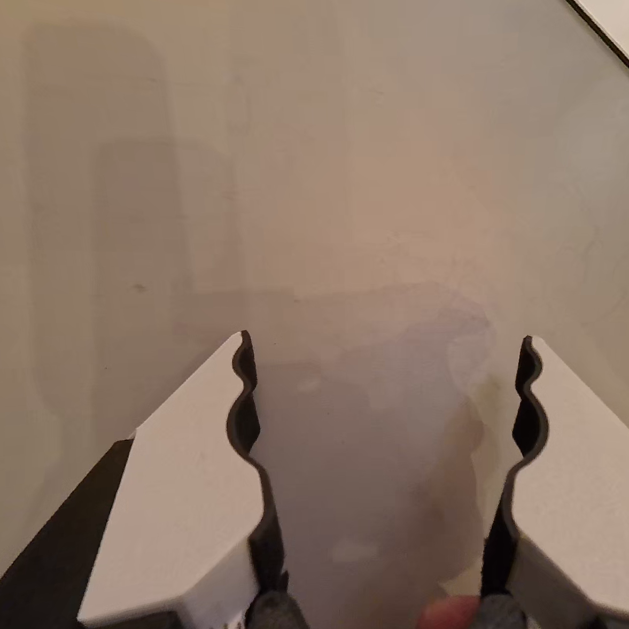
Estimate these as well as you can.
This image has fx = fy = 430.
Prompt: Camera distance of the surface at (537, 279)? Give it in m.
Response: I'd estimate 0.169 m.

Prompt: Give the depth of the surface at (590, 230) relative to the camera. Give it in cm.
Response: About 18.0 cm from the camera.

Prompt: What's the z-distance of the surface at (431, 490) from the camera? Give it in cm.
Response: 13.5 cm, roughly.

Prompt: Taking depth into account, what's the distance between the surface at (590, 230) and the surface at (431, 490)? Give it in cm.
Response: Estimated: 13.5 cm.

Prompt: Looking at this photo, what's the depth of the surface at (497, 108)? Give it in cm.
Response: It's about 20.6 cm away.

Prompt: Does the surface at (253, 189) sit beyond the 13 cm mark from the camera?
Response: yes

